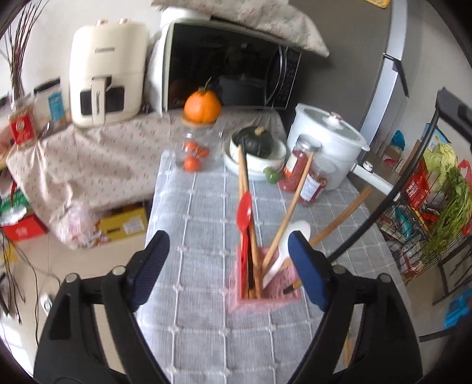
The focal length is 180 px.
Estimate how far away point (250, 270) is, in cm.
21.0
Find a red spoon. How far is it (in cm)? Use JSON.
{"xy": [244, 211], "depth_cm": 18.2}
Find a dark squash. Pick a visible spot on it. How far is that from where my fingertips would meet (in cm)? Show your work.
Where the fingertips would meet: pixel (227, 233), depth ≈ 13.1 cm
Dark squash: pixel (255, 141), depth ≈ 42.0 cm
Forward = object depth - fingertip depth = 42.0 - 13.1 = 28.9 cm
Right of the fingertips ≈ 6.4 cm
Down from the fingertips ≈ -14.0 cm
Total distance = sqrt(forward^2 + right^2 + down^2) = sqrt(28.9^2 + 6.4^2 + (-14.0)^2) = 32.7 cm
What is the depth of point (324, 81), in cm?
58.9
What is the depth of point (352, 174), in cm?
62.6
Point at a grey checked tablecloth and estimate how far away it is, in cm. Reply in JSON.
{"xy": [200, 224], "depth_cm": 33.5}
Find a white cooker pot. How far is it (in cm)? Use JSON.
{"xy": [324, 141], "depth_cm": 38.0}
